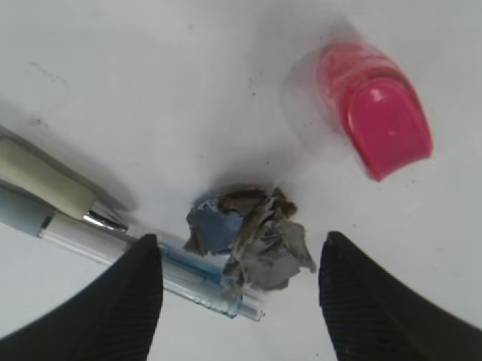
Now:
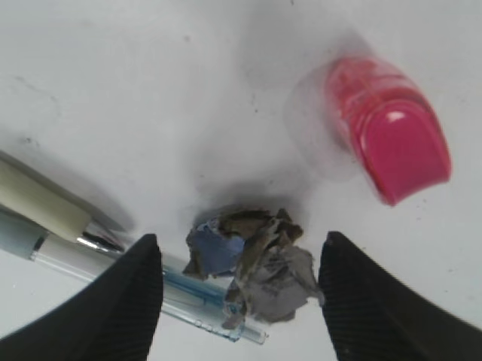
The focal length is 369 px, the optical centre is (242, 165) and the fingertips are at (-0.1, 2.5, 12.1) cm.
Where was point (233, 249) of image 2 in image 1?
[231, 228]
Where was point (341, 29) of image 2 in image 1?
[332, 18]
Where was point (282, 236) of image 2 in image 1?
[276, 212]
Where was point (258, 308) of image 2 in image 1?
[254, 277]
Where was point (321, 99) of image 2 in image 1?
[313, 81]
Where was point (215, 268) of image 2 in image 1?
[213, 245]
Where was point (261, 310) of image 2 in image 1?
[257, 279]
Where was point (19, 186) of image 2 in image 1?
[29, 165]
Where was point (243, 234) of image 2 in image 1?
[240, 211]
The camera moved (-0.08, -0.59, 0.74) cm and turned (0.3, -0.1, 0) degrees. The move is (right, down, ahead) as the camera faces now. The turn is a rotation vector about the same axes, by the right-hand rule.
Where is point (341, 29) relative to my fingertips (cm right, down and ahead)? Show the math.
Same point in image 1: (332, 18)
Lens distortion: small
With the camera's turn undone = (332, 18) rotated by (-0.3, 0.1, 0) degrees = (332, 20)
Disparity in x = 332 − 341 = -9 px, too small to triangulate
Depth ≈ 10.6 cm
Right of the camera = (x − centre x) × depth ÷ focal length = (341 − 242) × 10.6 ÷ 369 = 2.8 cm
Down from the camera = (y − centre y) × depth ÷ focal length = (29 − 165) × 10.6 ÷ 369 = -3.9 cm
From the fingertips = (right, down, depth) − fingertips = (2.8, -3.9, 10.6) − (-0.1, 2.5, 12.1) = (2.9, -6.4, -1.5) cm
Would the fingertips close on that exact spot? no
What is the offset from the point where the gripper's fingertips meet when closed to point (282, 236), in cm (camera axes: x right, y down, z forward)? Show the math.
Same point in image 1: (276, 212)
Lens distortion: small
With the camera's turn undone = (276, 212) rotated by (-0.3, 0.1, 0) degrees = (277, 214)
Disparity in y = 214 − 236 = -22 px
Pixels from centre = 214 − 165 = 49 px
Depth = (focal length × move down − pixels from centre × move ahead) ÷ disparity = (369 × (-0.59) − 49 × 0.74) ÷ (-22) = (-217.71 − 36.26) ÷ (-22) = -253.97 ÷ (-22) = 11.5 cm
Right of the camera = (x − centre x) × depth ÷ focal length = (282 − 242) × 11.5 ÷ 369 = 1.2 cm
Down from the camera = (y − centre y) × depth ÷ focal length = (236 − 165) × 11.5 ÷ 369 = 2.2 cm
From the fingertips = (right, down, depth) − fingertips = (1.2, 2.2, 11.5) − (-0.1, 2.5, 12.1) = (1.3, -0.3, -0.6) cm
Would the fingertips close on that exact spot? yes
